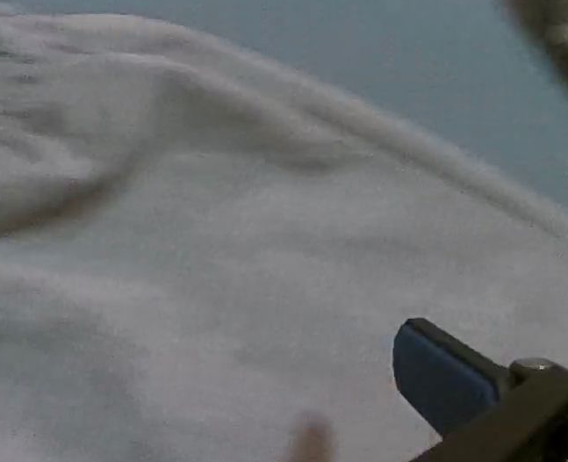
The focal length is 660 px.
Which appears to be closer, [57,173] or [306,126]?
[57,173]

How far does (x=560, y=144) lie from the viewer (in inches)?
11.70

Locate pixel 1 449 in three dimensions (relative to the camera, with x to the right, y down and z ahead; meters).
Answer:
(-0.066, 0.054, 0.142)

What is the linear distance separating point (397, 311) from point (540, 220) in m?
0.084

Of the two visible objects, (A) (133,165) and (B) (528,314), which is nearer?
(A) (133,165)

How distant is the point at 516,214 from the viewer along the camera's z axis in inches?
9.73

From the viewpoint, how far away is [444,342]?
125 millimetres

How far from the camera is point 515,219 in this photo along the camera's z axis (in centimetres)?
24.6

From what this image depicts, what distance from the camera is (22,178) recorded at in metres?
0.173

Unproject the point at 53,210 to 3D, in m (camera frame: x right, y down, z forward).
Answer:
(-0.065, -0.005, 0.176)

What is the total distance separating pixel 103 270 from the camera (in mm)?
176

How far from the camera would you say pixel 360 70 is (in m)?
0.264

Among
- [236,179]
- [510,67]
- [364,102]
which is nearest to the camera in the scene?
[236,179]

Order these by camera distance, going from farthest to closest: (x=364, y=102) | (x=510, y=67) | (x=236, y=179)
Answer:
1. (x=510, y=67)
2. (x=364, y=102)
3. (x=236, y=179)

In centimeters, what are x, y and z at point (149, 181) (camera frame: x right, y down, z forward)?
(-4.1, -1.5, 19.5)

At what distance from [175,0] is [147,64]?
2.38 inches

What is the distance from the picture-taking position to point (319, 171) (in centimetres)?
22.1

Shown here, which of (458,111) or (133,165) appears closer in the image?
(133,165)

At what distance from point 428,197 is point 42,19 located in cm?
14.6

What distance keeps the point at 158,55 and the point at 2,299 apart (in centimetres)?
9.3

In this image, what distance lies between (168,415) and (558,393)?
0.106m

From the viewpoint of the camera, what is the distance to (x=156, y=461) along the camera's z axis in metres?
0.157

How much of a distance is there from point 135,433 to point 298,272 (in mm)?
71
